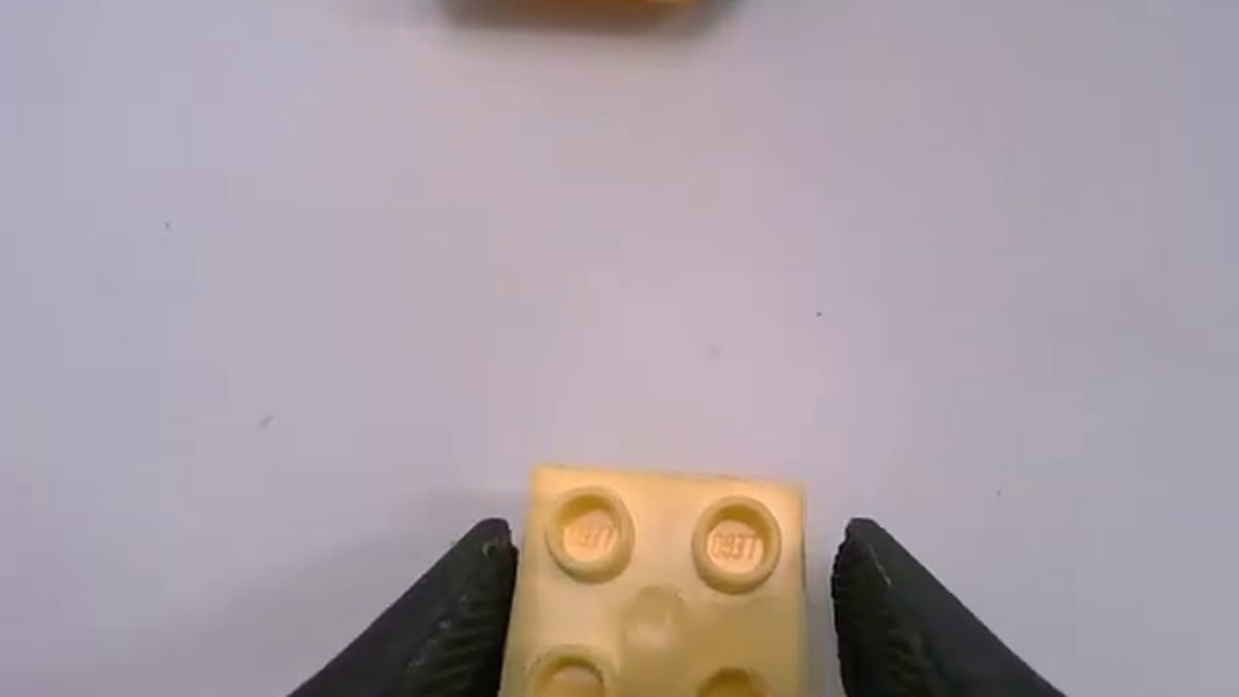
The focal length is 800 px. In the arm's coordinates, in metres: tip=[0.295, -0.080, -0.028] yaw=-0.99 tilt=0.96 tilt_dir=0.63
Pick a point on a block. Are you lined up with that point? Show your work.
Block: pixel (659, 608)
Going straight down, the gripper lands at: (673, 563)
Offset right in the picture ~ -0.001 m
Offset up in the picture ~ -0.005 m
Picture right, in the arm's axes = (cos(yaw), sin(yaw)) = (cos(-0.99), sin(-0.99)) = (0.549, -0.836)
Picture up, in the arm's axes = (-sin(yaw), cos(yaw)) = (0.836, 0.549)
Move = offset right * picture right + offset up * picture up = -0.001 * (0.549, -0.836) + (-0.005) * (0.836, 0.549) = (-0.005, -0.002) m
New position = tip + move = (0.295, -0.080) + (-0.005, -0.002) = (0.290, -0.082) m
Distance to move = sqrt((-0.005)**2 + (-0.002)**2) = 0.005 m
Lined up (within 0.02 m)? 0.005 < 0.02, so yes
